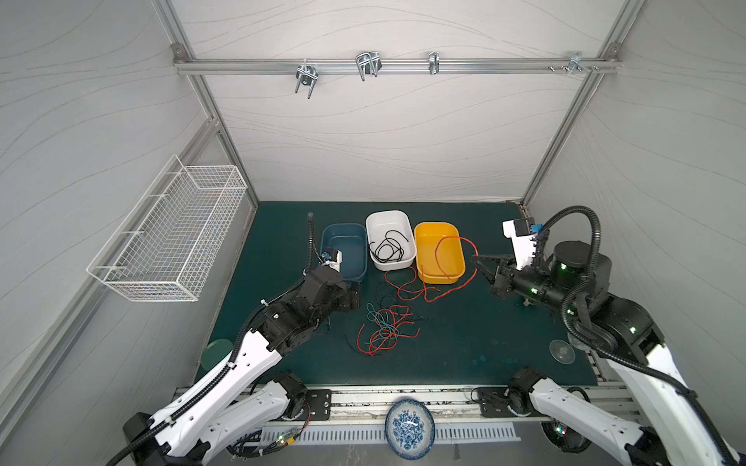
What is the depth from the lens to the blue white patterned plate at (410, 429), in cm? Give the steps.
Opposite edges: (385, 429), (436, 429)
True span: about 12.4 cm
Span in pixels = 436 - 385 = 51 px
Focal length: about 280 px
Distance = focal length * true span / span in pixels = 280 * 12.4 / 51 = 68.1 cm
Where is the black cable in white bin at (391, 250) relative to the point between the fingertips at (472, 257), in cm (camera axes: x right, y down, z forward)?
-15.7, 2.1, 46.1
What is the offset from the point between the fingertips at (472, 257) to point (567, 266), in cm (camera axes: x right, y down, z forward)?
7.7, -0.6, -18.9
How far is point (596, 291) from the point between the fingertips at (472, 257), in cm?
22.8
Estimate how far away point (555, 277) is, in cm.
44.2
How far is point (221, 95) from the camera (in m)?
0.902
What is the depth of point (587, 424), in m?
0.531
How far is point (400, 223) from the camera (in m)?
1.122
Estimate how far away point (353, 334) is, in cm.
87.3
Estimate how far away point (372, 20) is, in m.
0.753
